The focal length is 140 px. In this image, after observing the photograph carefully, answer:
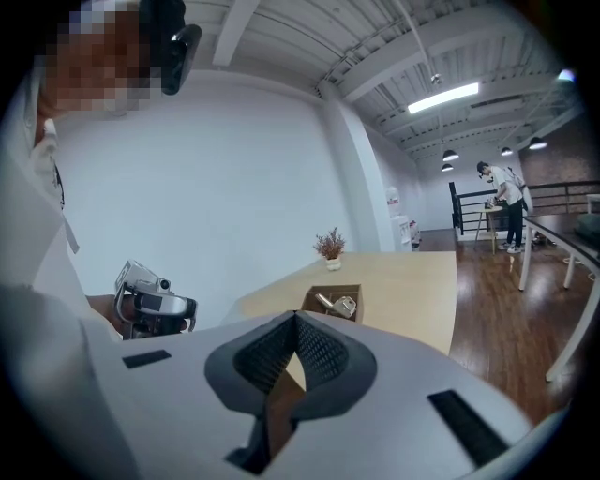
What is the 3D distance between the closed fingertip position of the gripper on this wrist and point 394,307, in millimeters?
485

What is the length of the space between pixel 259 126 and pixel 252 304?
1.305 metres

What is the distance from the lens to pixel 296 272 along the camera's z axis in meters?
1.076

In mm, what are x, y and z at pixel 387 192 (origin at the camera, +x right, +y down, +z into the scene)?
(1229, -674, 1751)

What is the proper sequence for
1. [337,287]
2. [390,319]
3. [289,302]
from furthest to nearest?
[289,302] > [337,287] > [390,319]

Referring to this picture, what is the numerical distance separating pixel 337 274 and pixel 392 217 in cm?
145.4

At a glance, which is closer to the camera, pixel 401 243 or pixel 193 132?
pixel 193 132

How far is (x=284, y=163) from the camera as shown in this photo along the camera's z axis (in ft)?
3.498

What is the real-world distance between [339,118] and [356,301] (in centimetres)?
182.2

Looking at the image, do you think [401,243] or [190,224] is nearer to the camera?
[190,224]

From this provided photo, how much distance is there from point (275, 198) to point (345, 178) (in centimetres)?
94.1

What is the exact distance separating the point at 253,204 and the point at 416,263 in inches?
41.30

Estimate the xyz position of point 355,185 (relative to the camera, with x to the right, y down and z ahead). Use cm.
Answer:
(61.1, -61.0, 143.9)

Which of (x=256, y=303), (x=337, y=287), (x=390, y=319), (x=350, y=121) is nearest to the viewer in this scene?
(x=390, y=319)

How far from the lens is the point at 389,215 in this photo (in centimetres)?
162.1

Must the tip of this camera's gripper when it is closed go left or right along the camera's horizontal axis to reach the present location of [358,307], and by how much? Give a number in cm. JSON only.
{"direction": "right", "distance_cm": 17.9}

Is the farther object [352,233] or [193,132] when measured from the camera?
[352,233]

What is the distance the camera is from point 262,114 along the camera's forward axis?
37.63 inches

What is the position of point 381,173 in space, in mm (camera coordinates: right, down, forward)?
(1453, -1199, 2205)

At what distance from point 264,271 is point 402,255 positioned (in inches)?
36.38

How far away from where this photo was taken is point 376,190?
4.774 ft

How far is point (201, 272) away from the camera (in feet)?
2.361

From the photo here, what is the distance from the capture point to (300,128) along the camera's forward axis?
1.179 metres

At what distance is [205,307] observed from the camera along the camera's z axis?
0.715 m

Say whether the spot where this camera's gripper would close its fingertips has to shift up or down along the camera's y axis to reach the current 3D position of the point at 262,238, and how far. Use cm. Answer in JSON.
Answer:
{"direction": "up", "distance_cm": 6.6}

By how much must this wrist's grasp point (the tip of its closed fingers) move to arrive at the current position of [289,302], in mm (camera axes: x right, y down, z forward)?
(-47, 253, 557)

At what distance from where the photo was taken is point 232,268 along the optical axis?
0.831 metres
